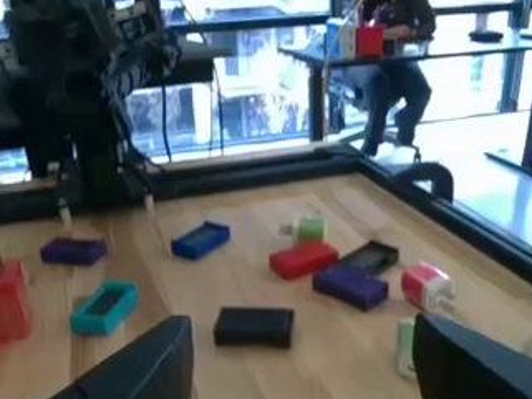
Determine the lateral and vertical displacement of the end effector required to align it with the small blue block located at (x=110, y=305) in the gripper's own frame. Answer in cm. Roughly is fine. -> It's 15 centimeters left and 16 centimeters down in the gripper's frame.
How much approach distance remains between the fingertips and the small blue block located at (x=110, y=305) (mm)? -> About 325 millimeters.
